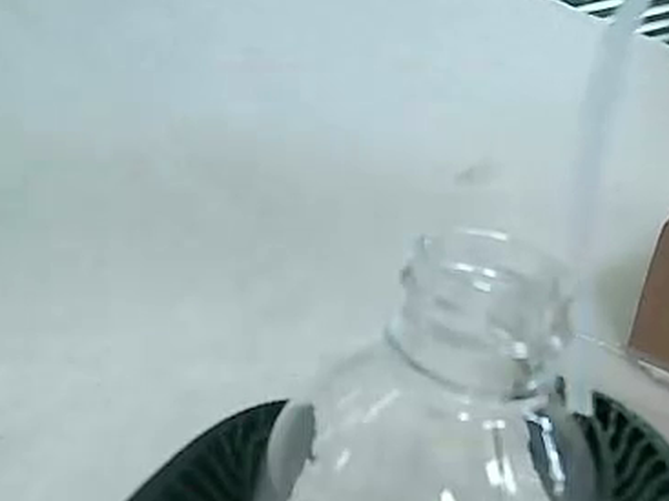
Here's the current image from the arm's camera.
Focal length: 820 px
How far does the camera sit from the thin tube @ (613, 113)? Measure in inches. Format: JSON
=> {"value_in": 17.5}
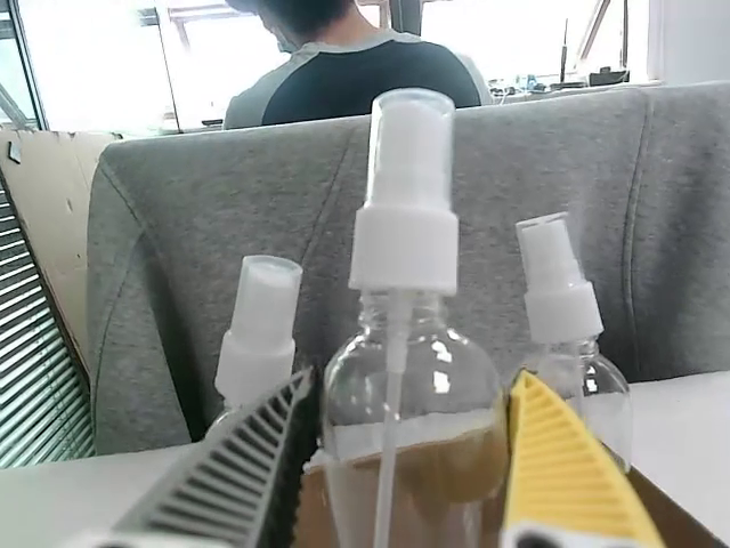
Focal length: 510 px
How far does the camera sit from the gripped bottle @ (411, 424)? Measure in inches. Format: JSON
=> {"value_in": 4.2}
